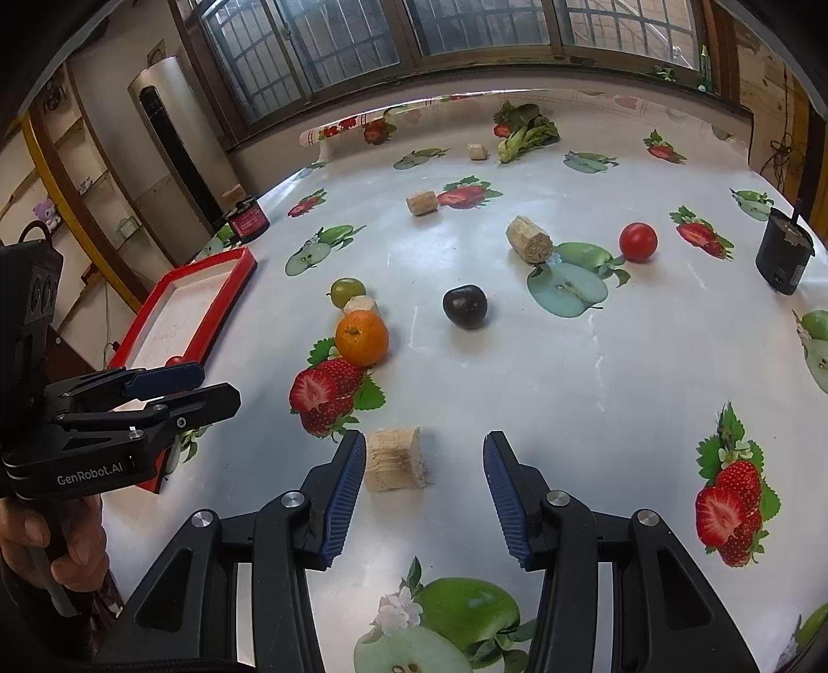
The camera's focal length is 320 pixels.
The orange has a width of 3.4 cm.
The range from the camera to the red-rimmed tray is 33.3 cm.
